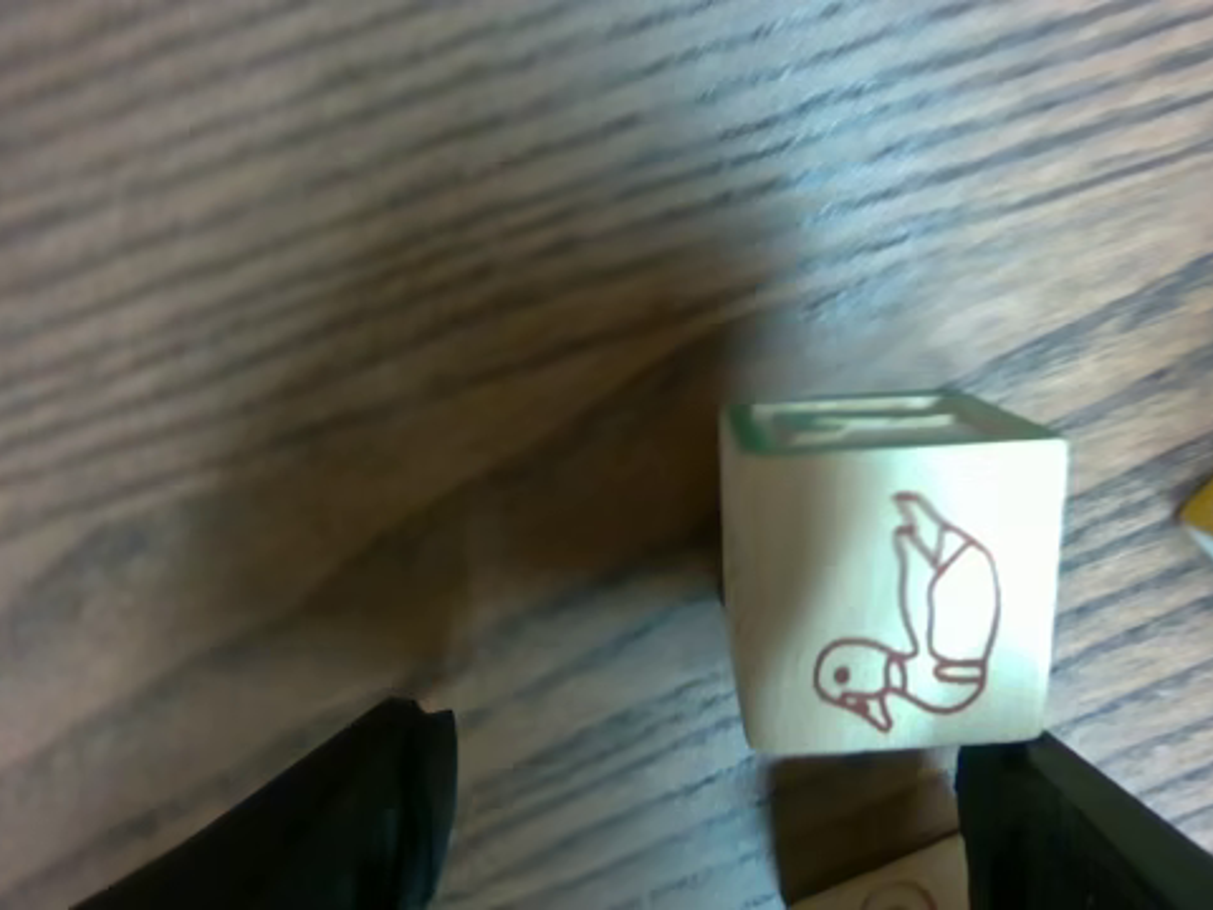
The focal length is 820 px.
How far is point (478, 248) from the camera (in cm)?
9.8
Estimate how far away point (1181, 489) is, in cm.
10.6
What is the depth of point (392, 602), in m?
0.106
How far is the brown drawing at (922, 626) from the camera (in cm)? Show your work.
True size ≈ 2.1 cm
Endpoints: (874, 727), (967, 536)
Size in the image = √((967 - 874)² + (727 - 536)²) = 212 px
Distance = focal length · true size / size in the image = 820 · 2.1 / 212 = 8.1 cm
